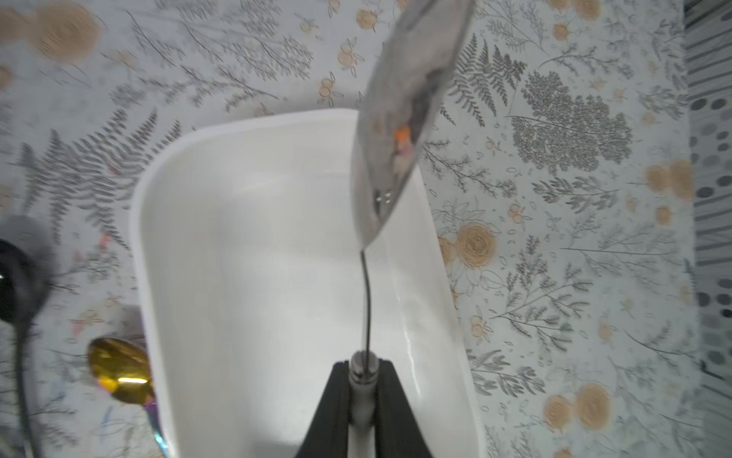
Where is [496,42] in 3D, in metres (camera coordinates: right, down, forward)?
(0.138, -0.179, 0.263)

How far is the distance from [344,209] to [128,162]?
0.164m

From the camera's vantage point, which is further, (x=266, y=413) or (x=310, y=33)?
(x=310, y=33)

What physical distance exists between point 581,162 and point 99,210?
43.0 centimetres

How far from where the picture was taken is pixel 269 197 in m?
0.201

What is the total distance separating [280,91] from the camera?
0.217m

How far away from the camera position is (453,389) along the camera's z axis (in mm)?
165

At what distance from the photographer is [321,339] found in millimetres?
199

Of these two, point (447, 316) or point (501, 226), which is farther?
point (501, 226)

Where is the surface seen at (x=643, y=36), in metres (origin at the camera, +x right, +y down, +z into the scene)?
(0.335, -0.214, 0.305)

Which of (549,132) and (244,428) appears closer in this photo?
(244,428)

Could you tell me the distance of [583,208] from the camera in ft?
0.861

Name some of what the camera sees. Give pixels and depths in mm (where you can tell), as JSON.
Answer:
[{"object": "storage box", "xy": [257, 257], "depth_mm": 196}, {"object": "silver spoon", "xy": [407, 118]}]

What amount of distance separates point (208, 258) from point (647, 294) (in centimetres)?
42.1

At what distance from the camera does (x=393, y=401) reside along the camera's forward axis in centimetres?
7.3

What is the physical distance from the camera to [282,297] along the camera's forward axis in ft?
0.646

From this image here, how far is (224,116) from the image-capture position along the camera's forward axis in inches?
8.11

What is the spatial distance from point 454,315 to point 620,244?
0.244m
